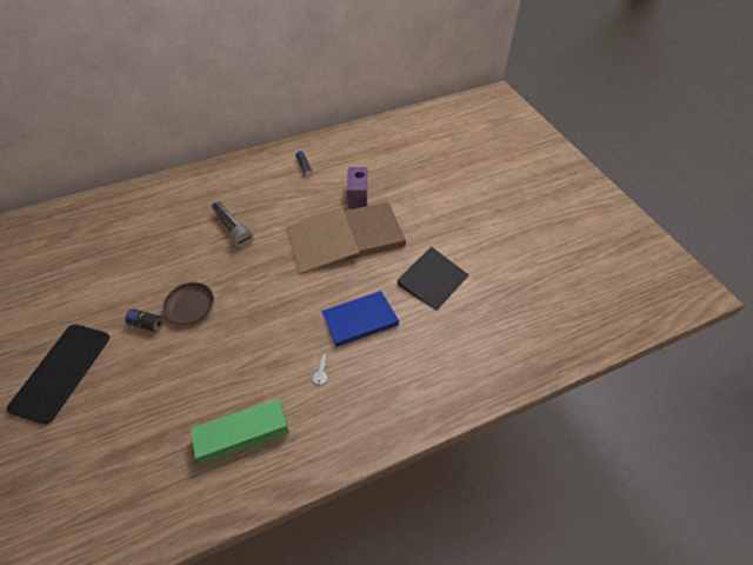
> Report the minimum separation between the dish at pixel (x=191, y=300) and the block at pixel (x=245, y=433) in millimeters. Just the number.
179
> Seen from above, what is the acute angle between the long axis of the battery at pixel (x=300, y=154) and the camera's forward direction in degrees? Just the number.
22
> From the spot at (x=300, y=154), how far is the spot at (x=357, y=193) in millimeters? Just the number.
183
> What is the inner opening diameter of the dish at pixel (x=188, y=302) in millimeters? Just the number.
77
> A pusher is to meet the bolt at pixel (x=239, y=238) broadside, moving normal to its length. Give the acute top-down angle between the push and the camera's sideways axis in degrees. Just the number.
37
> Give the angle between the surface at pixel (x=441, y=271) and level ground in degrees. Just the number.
10
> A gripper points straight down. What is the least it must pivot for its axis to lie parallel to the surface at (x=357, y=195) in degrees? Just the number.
1
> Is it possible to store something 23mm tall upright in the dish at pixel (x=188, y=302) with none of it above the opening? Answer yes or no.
No
